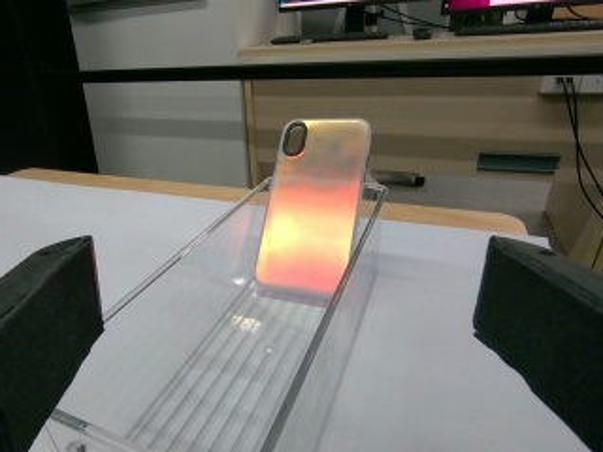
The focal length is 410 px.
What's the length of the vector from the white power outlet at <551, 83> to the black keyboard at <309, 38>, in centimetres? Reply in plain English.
About 80.8 centimeters apart.
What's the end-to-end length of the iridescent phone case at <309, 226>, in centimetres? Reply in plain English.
13.9 centimeters.
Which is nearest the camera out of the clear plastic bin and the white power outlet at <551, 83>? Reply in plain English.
The clear plastic bin is the nearer one.
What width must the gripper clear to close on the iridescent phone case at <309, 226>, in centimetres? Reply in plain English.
Looks like 6.8 centimeters.
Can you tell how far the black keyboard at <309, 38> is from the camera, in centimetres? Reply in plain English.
Approximately 155.5 centimeters.
